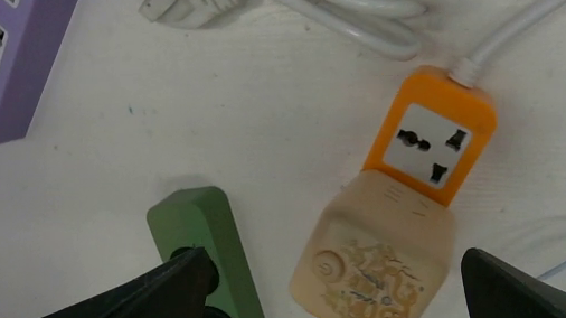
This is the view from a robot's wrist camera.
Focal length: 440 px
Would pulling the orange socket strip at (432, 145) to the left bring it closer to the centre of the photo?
Yes.
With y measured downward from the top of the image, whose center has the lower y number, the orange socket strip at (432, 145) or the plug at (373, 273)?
The orange socket strip.
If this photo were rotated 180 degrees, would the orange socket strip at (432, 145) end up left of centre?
Yes.
